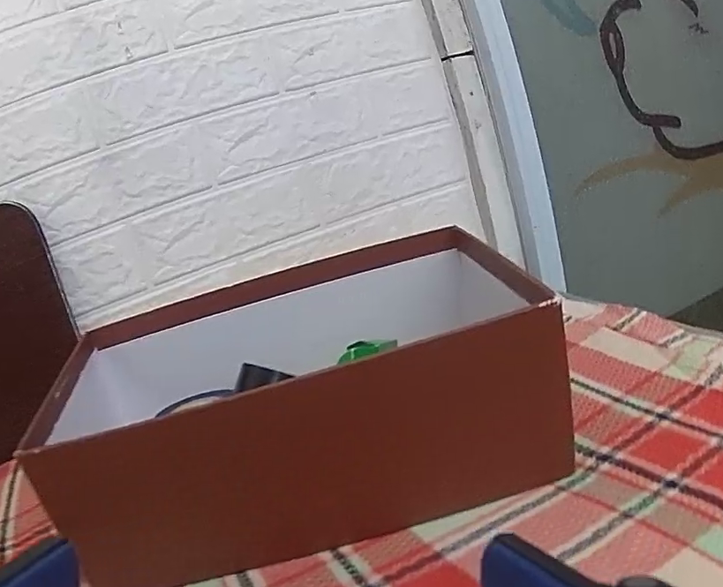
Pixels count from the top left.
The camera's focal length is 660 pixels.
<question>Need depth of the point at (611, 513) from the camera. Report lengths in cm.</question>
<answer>28.1 centimetres</answer>
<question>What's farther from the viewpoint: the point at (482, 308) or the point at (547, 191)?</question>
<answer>The point at (547, 191)</answer>
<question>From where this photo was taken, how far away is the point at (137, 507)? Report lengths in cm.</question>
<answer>29.3 centimetres</answer>
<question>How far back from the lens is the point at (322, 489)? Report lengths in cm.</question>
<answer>30.5 centimetres</answer>
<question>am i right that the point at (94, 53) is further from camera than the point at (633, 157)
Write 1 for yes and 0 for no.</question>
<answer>0</answer>
